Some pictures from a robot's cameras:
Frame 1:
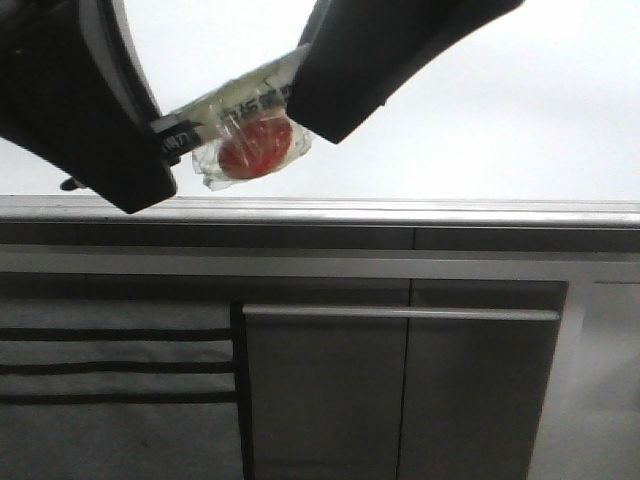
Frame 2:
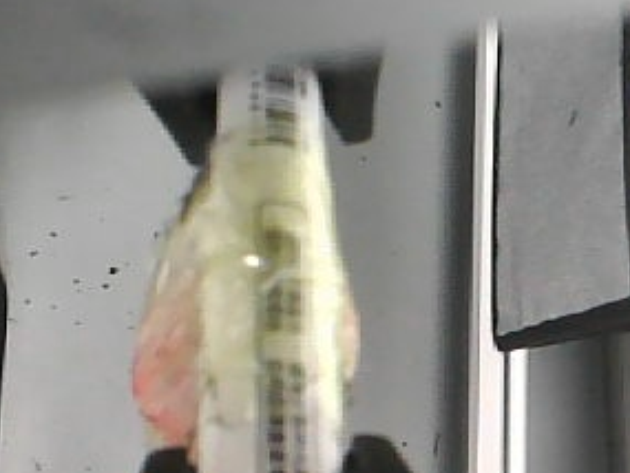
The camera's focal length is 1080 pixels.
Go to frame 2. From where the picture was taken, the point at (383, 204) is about 1.123 m away.
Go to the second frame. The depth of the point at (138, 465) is 1.027 m.
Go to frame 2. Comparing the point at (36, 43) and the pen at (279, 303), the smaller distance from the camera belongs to the point at (36, 43).
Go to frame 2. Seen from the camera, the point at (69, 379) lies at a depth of 1.028 m.
